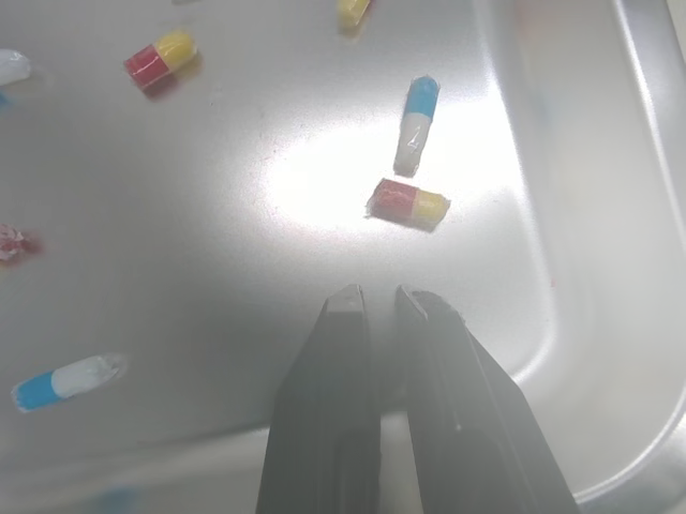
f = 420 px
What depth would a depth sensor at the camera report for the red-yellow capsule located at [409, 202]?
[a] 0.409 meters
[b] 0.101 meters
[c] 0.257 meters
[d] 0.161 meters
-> [b]
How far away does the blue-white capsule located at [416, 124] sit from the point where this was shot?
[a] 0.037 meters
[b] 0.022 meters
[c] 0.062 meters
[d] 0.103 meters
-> [d]
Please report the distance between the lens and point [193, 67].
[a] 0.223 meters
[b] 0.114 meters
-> [b]
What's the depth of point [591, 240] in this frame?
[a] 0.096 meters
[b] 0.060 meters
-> [a]
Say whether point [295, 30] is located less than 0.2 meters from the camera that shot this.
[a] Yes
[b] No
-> [a]
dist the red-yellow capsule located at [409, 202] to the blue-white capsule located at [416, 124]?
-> 0.019 meters
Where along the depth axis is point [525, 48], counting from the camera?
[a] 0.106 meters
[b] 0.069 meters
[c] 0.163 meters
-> [a]
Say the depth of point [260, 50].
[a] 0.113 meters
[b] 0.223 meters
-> [a]
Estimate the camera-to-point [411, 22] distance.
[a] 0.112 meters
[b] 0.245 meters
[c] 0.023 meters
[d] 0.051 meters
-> [a]
